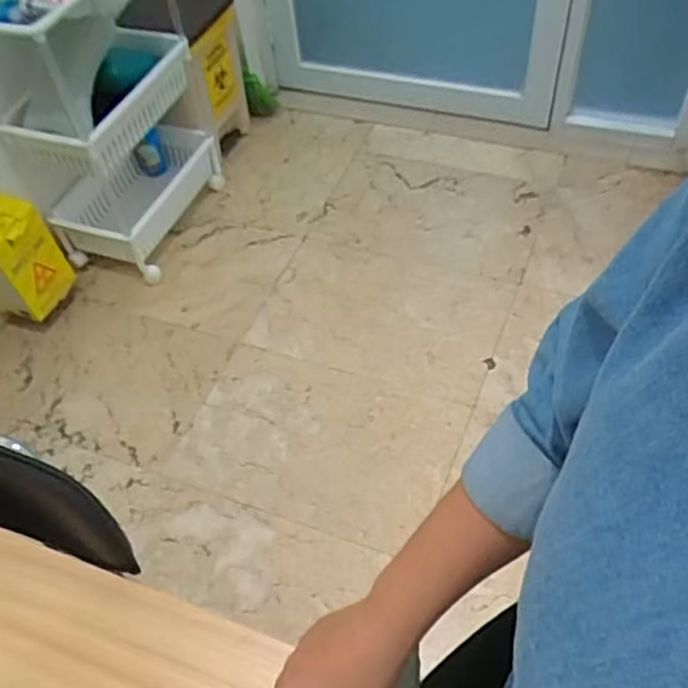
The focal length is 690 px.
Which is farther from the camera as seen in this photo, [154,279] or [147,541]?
[154,279]

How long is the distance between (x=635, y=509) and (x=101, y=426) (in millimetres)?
1465

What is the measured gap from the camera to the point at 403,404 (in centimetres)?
155.2

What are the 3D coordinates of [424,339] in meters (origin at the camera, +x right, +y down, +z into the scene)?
(0.190, -0.005, 1.655)

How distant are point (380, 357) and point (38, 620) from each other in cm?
114.7

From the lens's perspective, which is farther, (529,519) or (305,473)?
(305,473)

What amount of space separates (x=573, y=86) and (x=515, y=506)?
180.0 centimetres

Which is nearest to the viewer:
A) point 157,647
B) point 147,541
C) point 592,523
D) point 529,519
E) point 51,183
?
point 592,523

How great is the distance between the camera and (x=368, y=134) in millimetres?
2075

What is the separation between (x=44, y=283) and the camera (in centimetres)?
166.1

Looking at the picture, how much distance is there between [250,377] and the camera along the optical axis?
1616 mm

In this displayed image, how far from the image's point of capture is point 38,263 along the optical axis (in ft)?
5.331

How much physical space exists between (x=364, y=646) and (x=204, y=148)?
1715 mm

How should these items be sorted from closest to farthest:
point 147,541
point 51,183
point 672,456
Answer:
1. point 672,456
2. point 147,541
3. point 51,183

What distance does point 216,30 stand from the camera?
1.771 metres

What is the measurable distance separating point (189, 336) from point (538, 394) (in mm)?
1376

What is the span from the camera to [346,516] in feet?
4.524

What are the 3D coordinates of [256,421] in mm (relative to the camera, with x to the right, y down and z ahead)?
(-200, 181, 1552)

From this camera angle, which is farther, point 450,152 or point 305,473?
point 450,152

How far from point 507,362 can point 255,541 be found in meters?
0.692

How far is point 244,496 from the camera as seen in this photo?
1.422 metres

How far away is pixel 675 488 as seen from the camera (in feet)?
0.727

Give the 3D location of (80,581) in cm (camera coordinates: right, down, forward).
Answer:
(-23.1, 20.8, 57.6)
